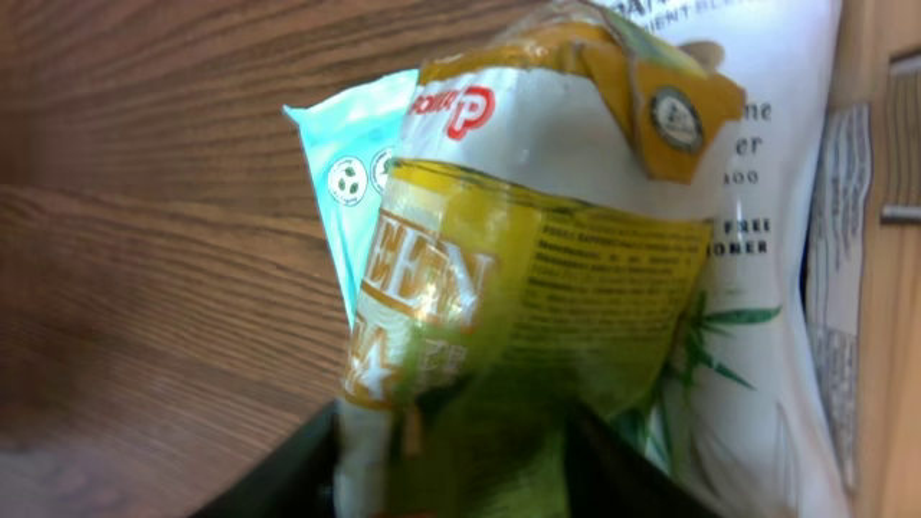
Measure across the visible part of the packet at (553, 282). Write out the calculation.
True size: about 6.4 cm
Edge pixels: (374, 236), (678, 315)
Apparent size = sqrt((678 - 374)^2 + (315 - 236)^2) = 314 px
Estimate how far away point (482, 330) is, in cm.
7.7
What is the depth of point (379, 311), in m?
0.082
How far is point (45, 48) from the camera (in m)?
0.230
